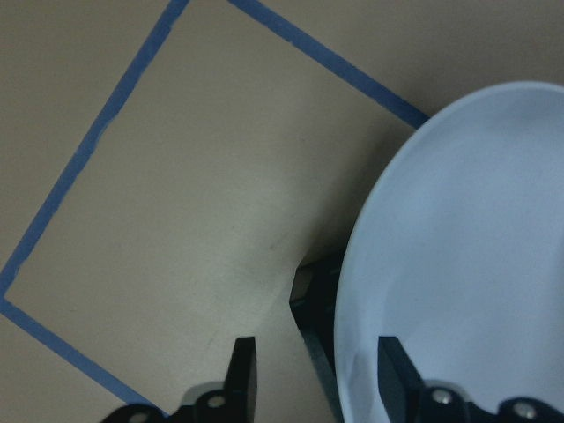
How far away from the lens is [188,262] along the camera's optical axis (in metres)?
0.242

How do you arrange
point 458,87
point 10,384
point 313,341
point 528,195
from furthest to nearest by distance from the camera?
point 10,384, point 458,87, point 528,195, point 313,341

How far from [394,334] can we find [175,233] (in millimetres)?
135

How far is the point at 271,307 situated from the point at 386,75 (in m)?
0.148

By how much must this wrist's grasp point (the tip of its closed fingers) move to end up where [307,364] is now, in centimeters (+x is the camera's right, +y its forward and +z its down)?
(0.2, 8.1, 3.2)

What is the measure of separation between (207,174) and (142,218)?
0.047 metres

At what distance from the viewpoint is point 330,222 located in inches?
9.27

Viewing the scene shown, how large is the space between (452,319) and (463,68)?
0.444ft

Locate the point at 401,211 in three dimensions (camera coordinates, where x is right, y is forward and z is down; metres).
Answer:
(0.050, 0.175, -0.001)

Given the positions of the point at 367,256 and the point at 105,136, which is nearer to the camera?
the point at 367,256

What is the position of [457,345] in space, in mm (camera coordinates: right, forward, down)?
(84, 197, 64)

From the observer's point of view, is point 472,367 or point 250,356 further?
point 472,367

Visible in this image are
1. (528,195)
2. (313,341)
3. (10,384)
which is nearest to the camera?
(313,341)

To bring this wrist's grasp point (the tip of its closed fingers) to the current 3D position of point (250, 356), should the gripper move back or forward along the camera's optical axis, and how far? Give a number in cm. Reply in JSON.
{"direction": "back", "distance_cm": 2.0}

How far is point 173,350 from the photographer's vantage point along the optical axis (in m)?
0.246

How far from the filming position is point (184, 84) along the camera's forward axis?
236 millimetres

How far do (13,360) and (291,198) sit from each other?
200 millimetres

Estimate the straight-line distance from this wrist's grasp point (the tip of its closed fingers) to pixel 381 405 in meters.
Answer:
0.037

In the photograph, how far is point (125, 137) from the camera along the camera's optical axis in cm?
24.0

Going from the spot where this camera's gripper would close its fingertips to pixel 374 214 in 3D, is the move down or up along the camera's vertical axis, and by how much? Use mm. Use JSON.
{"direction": "up", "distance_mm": 57}

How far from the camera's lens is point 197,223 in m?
0.240

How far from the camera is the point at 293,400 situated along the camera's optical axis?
9.58 inches

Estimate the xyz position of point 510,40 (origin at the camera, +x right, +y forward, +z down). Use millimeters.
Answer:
(124, 222, -95)

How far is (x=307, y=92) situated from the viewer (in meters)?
0.232

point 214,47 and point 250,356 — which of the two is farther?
point 214,47

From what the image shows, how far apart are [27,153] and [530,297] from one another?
0.952ft

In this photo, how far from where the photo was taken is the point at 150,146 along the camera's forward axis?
0.239 metres
